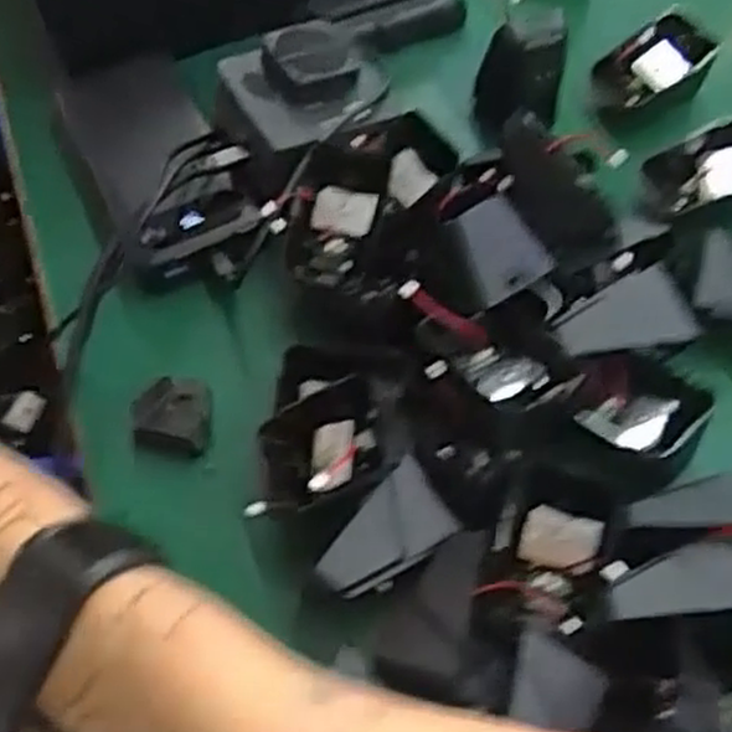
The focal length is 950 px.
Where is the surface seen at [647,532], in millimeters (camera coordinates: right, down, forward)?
(109, 65, 364)

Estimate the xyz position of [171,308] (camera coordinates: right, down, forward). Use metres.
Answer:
(-0.100, -0.030, 0.492)

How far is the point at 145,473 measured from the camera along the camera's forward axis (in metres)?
0.451

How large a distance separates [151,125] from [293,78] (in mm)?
92

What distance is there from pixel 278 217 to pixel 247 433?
10.4cm

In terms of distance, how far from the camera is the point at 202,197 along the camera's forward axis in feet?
1.623

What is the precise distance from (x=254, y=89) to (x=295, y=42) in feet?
0.107

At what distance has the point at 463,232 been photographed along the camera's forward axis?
0.401 m

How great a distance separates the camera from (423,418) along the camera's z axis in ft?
1.393

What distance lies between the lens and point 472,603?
37.9 cm

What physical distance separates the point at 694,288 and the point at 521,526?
5.59 inches

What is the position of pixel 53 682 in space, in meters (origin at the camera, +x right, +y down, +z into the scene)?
(-0.094, 0.096, 0.285)

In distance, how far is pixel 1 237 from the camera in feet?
2.575

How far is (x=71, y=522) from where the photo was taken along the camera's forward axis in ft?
1.016

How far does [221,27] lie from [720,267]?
0.325m

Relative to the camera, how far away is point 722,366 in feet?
1.484

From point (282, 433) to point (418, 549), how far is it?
75 millimetres

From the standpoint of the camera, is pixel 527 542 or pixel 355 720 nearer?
pixel 355 720

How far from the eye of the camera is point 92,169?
1.659 feet
